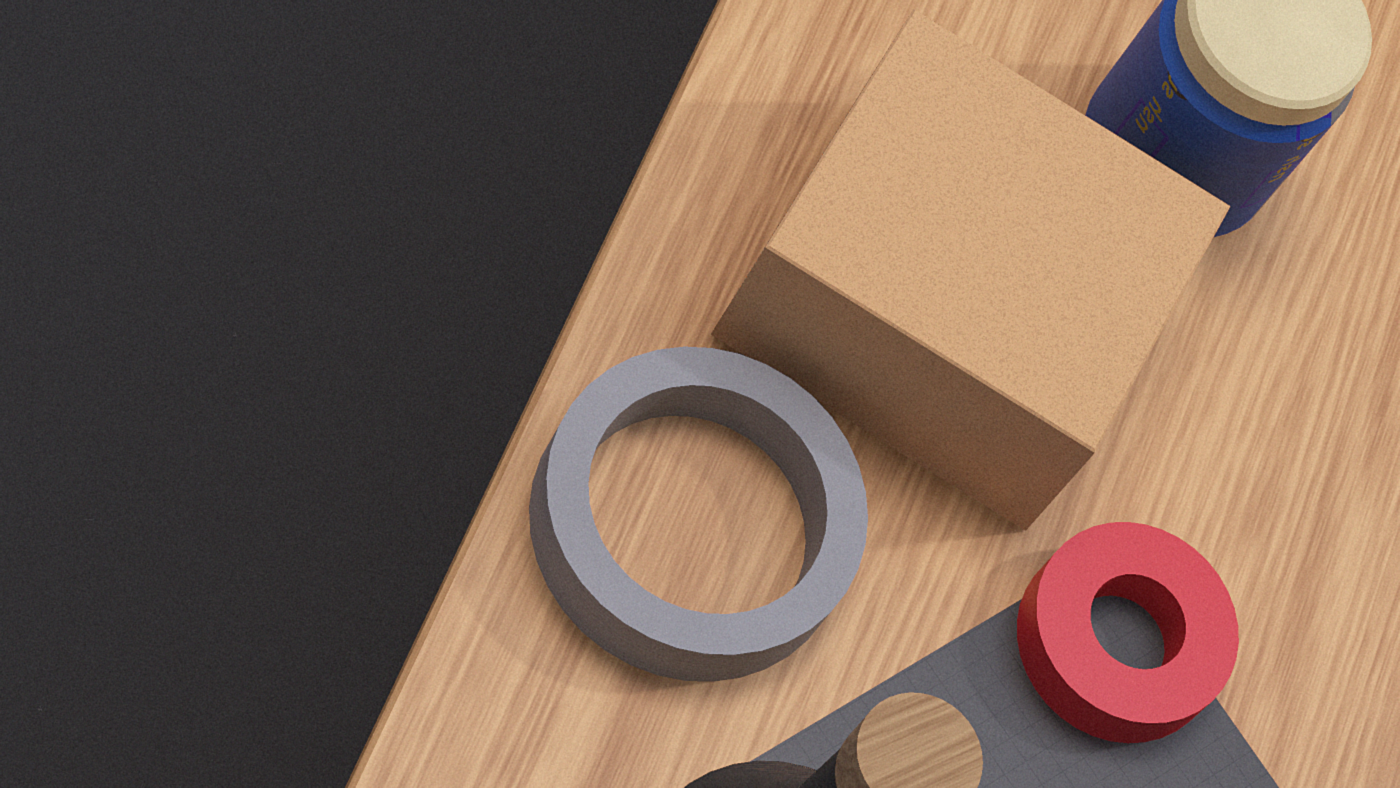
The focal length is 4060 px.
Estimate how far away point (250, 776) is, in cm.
194.9
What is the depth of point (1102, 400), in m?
1.248
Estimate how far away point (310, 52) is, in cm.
212.0
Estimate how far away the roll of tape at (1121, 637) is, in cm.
132.8
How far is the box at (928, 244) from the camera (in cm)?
125.8
